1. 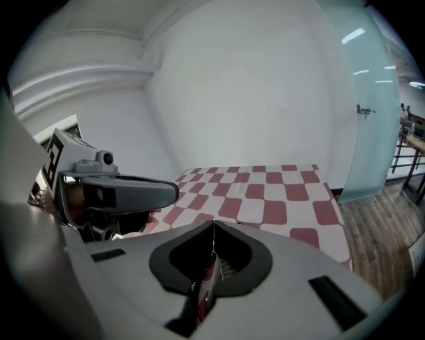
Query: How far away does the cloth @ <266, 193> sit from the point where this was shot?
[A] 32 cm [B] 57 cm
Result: A
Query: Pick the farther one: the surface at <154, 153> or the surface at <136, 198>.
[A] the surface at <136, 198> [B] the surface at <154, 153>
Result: B
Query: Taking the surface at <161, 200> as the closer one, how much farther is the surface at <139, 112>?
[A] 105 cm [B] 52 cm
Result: A
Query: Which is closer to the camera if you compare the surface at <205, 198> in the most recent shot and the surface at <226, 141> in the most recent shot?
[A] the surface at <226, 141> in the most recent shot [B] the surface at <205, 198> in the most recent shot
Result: B
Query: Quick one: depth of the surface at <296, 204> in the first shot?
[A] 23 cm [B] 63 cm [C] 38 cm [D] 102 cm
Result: A
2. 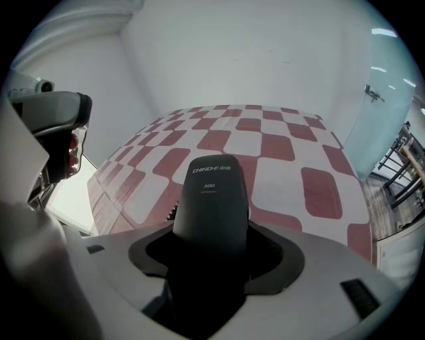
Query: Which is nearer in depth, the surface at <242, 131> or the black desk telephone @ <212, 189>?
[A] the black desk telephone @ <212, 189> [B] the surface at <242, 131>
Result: A
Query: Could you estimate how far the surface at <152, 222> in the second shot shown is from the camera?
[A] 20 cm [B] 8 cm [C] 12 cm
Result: C
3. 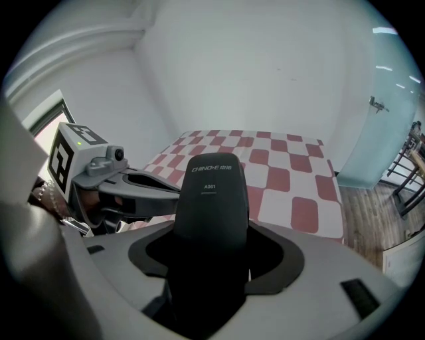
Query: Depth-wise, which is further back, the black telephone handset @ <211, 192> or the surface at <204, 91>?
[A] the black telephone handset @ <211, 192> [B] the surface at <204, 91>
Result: B
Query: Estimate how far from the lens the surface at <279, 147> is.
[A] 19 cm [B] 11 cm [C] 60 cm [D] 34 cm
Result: D
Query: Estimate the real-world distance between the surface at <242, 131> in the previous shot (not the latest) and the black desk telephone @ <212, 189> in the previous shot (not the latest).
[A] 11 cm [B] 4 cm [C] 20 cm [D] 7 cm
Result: C
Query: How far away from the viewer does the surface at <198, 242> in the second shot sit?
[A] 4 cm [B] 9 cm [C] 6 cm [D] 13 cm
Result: C
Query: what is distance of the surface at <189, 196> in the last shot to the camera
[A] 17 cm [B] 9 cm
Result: B
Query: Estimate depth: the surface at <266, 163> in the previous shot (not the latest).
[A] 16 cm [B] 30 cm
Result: A
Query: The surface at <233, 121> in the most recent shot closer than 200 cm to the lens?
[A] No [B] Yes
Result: B
